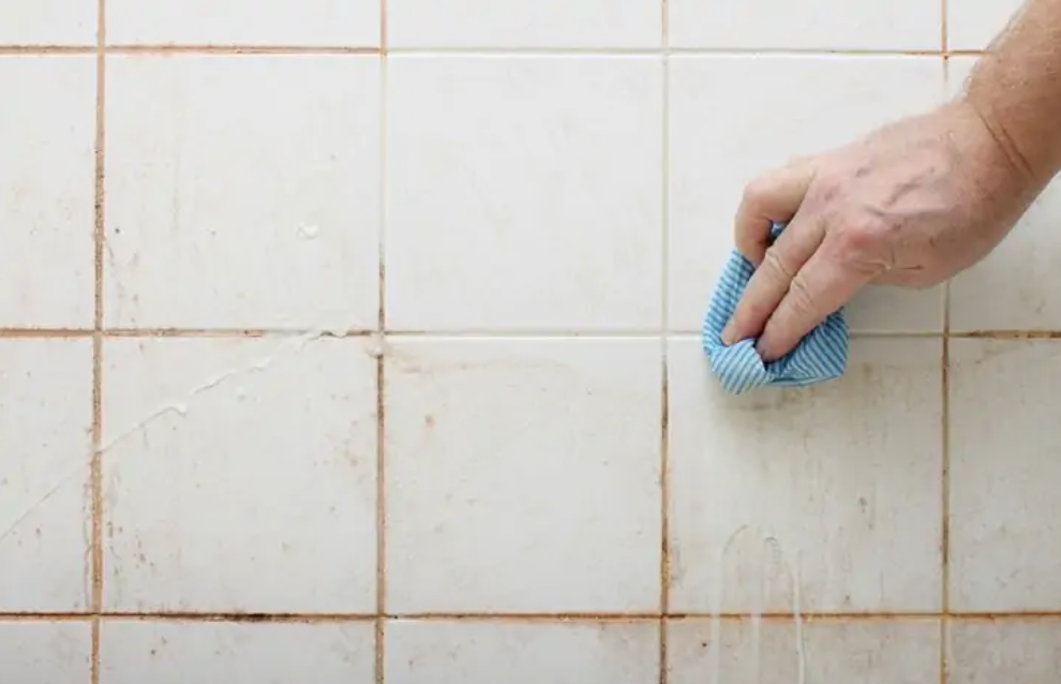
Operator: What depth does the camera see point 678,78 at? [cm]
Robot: ~84.2 cm
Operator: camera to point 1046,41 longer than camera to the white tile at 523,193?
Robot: no
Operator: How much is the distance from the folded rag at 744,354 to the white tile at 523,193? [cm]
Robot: ~14.7 cm
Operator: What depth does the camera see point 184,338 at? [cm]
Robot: ~84.4 cm
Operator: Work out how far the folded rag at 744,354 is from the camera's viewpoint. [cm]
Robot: ~81.4 cm
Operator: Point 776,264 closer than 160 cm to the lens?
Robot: yes
